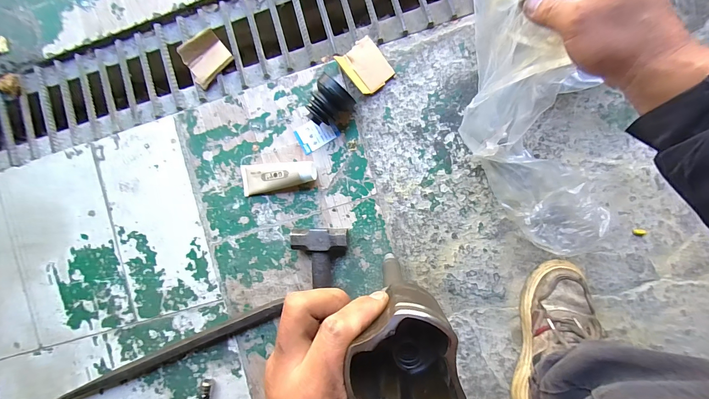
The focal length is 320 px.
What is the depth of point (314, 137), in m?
0.615
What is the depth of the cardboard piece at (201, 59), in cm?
64.1
